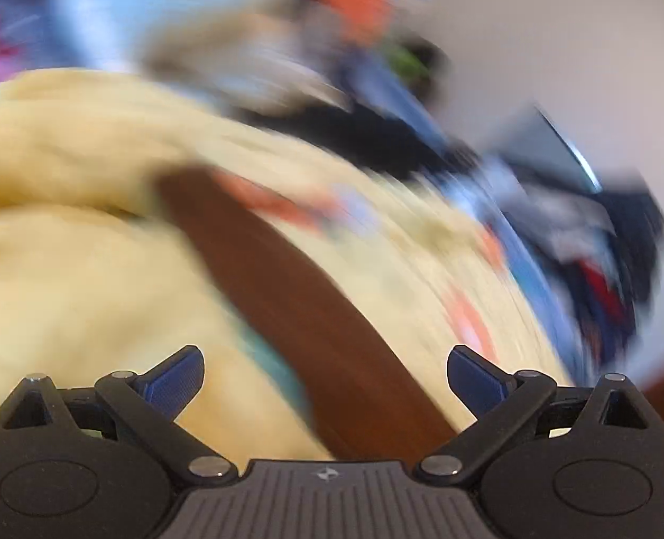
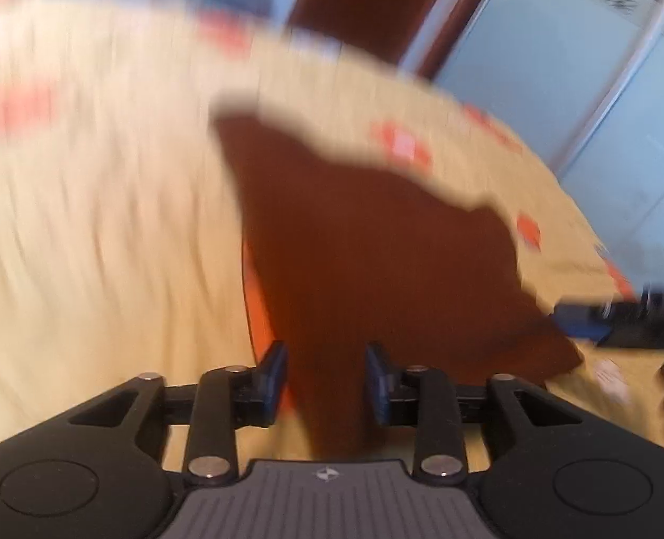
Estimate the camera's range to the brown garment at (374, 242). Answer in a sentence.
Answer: Looking through the camera, the brown garment at (374, 242) is about 28.4 centimetres away.
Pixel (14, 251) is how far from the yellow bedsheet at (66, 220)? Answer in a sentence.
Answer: The real-world distance between the yellow bedsheet at (66, 220) and pixel (14, 251) is approximately 3.8 centimetres.
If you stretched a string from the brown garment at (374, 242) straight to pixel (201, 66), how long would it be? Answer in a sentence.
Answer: In the real scene, the brown garment at (374, 242) and pixel (201, 66) are separated by 29.7 centimetres, point to point.
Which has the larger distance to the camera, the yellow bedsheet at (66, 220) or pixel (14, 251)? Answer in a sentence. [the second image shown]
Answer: Between pixel (14, 251) and the yellow bedsheet at (66, 220), the one that lies farther from the camera is the yellow bedsheet at (66, 220).
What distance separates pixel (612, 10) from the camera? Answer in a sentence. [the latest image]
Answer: Pixel (612, 10) has a depth from the camera of 75.6 centimetres.
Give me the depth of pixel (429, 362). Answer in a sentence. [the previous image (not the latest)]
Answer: Seen from the camera, pixel (429, 362) lies at a depth of 25.6 centimetres.
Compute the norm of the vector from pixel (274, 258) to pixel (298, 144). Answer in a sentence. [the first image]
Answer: The estimated distance from pixel (298, 144) to pixel (274, 258) is 12.3 centimetres.
